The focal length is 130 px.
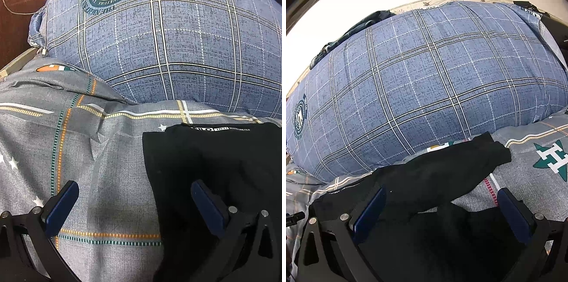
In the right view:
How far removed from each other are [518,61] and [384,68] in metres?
0.363

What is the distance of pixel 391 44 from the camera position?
28.6 centimetres

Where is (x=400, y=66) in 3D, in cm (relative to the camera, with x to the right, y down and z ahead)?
(-7.0, -18.9, 29.5)

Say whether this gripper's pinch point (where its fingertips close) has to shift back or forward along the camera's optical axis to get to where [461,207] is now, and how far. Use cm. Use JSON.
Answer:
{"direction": "forward", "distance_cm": 3.0}

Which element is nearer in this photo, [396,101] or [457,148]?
[457,148]

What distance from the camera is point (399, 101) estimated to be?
0.313 metres

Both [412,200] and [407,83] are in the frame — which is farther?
[407,83]

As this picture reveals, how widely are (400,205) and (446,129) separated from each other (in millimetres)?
209

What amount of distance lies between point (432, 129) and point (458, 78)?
14.2 cm

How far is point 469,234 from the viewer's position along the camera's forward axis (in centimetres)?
11.6

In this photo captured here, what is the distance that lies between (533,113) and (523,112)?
4.7 centimetres

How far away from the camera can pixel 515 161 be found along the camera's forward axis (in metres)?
0.185

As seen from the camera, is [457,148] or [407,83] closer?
[457,148]

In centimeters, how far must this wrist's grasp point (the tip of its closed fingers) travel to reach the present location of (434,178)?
8.2

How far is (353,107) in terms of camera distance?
32.2 cm

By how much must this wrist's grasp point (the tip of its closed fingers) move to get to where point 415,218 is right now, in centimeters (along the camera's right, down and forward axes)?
(-3.3, 6.2, 3.7)

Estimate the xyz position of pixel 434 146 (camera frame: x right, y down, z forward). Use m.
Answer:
(0.019, 0.014, 0.336)

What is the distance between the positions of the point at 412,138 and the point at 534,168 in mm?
275

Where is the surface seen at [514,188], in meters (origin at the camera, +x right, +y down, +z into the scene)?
(0.118, 0.064, 0.145)

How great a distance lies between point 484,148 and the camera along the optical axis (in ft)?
0.754

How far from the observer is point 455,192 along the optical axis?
17.8 cm

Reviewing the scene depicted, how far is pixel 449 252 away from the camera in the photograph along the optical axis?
10.3 centimetres

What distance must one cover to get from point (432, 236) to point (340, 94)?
1.341 feet

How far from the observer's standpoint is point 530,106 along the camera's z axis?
0.287m

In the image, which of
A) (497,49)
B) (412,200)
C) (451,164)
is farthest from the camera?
(497,49)

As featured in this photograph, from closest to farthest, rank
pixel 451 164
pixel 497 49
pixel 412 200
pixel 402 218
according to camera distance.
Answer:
pixel 402 218
pixel 412 200
pixel 451 164
pixel 497 49

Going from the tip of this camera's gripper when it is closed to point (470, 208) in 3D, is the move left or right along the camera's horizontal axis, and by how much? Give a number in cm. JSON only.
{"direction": "right", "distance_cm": 4.0}
